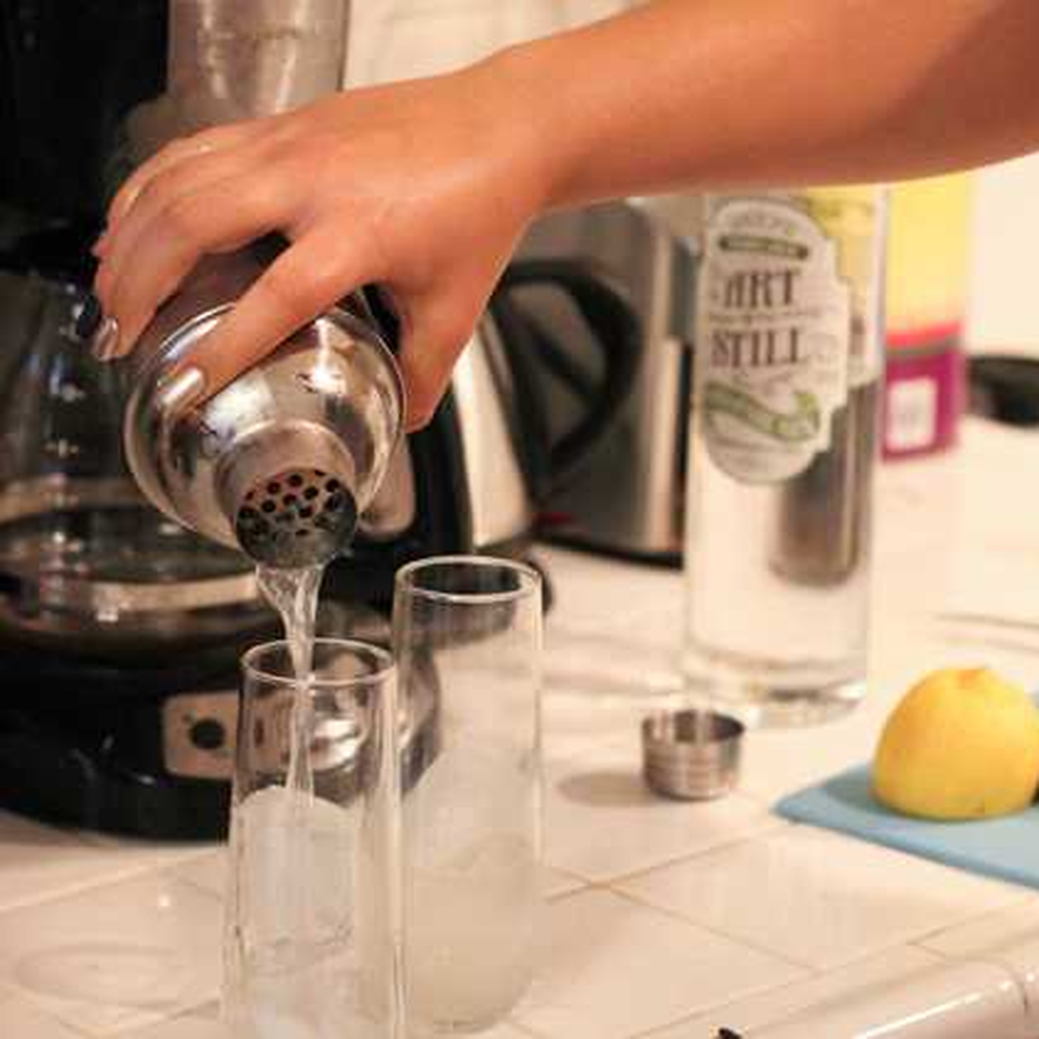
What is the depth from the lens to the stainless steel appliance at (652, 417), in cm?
182.3
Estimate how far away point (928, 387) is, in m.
2.01
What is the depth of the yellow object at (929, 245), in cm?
197.4
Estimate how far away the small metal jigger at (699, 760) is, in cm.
153.1
